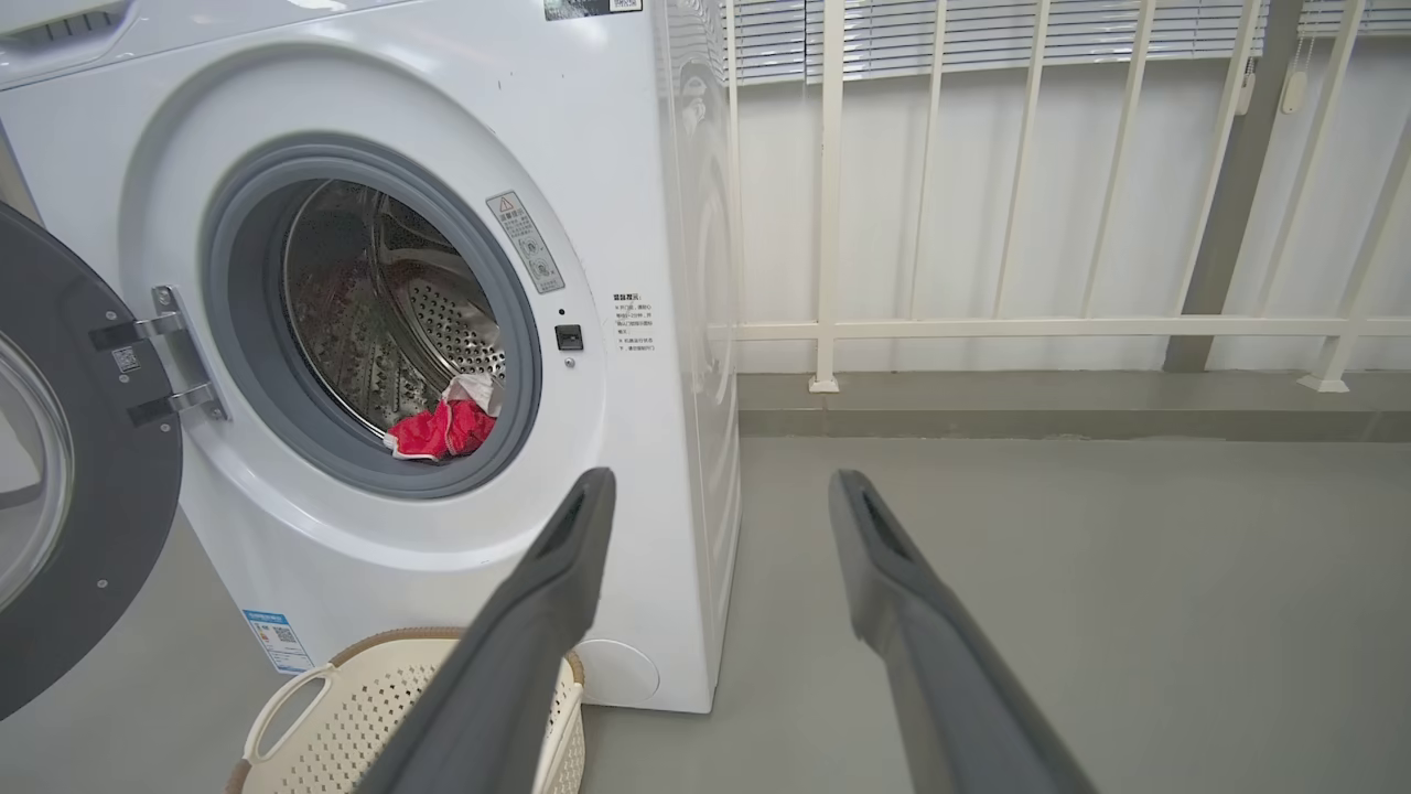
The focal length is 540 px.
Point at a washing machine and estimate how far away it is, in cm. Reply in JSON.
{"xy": [251, 296], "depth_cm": 53.2}
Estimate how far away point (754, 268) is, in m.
1.427
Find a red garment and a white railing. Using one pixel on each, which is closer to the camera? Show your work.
Red garment: pixel (438, 433), depth ~ 61.3 cm
White railing: pixel (1213, 326), depth ~ 123.2 cm
Comparison: 61.3 < 123.2
Closer to the camera: red garment
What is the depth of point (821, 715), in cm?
65.9
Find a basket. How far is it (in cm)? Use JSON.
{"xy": [315, 762], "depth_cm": 55.4}
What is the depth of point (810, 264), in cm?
138.5
